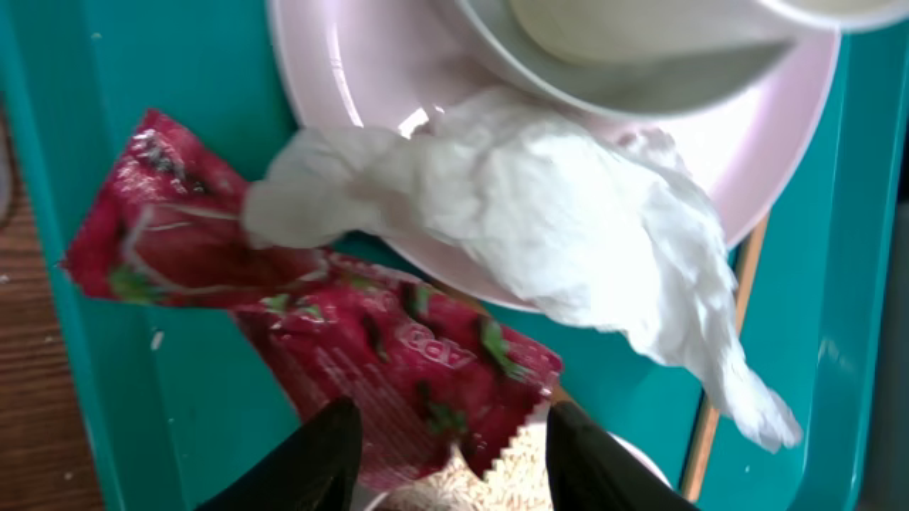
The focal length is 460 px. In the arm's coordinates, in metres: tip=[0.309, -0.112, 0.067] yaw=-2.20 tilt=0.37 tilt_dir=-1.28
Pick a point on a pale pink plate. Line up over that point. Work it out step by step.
Pale pink plate: at (377, 66)
Where the gripper would land: (432, 378)
Gap right in the picture ≈ -0.009 m
Gap up in the picture ≈ 0.084 m
Picture right, in the arm's axes = (cos(yaw), sin(yaw)) = (cos(-2.20), sin(-2.20)) = (-0.589, -0.808)
Picture up, in the arm's axes = (-sin(yaw), cos(yaw)) = (0.808, -0.589)
Move = gap right × picture right + gap up × picture up = -0.009 × (-0.589, -0.808) + 0.084 × (0.808, -0.589) = (0.073, -0.042) m
New position = tip + move = (0.309, -0.112) + (0.073, -0.042) = (0.382, -0.154) m
Distance to move = √(0.073² + (-0.042)²) = 0.084 m
Lined up to begin with (within 0.02 m)? 0.084 ≥ 0.02, so no
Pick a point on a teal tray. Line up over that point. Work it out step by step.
Teal tray: at (188, 413)
Where the gripper would land: (432, 378)
Gap right in the picture ≈ -0.073 m
Gap up in the picture ≈ -0.030 m
Picture right, in the arm's axes = (cos(yaw), sin(yaw)) = (cos(-2.20), sin(-2.20)) = (-0.589, -0.808)
Picture up, in the arm's axes = (-sin(yaw), cos(yaw)) = (0.808, -0.589)
Move = gap right × picture right + gap up × picture up = -0.073 × (-0.589, -0.808) + (-0.030) × (0.808, -0.589) = (0.019, 0.077) m
New position = tip + move = (0.309, -0.112) + (0.019, 0.077) = (0.328, -0.035) m
Distance to move = √(0.019² + 0.077²) = 0.079 m
Lined up to begin with (within 0.02 m)? 0.079 ≥ 0.02, so no
